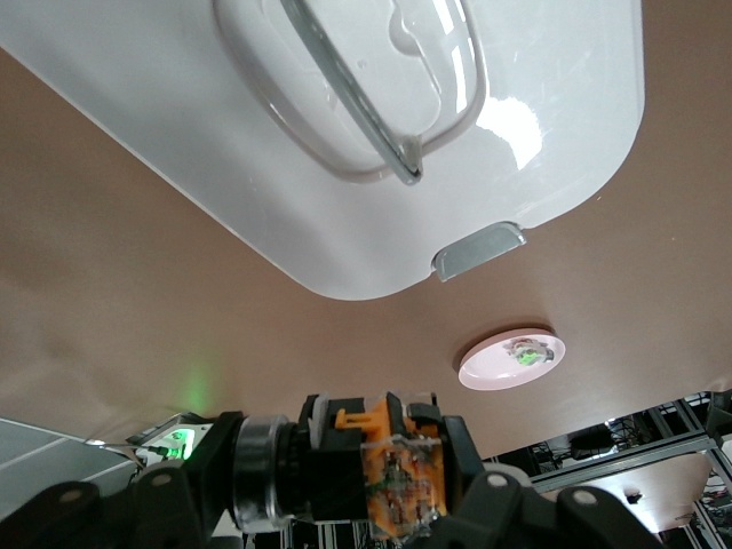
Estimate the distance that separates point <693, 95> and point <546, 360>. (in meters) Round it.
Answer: 0.46 meters
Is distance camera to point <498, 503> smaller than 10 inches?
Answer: yes
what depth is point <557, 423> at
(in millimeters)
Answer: 1065 millimeters
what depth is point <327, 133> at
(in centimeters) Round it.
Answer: 22 centimeters
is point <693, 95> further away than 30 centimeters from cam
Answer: yes
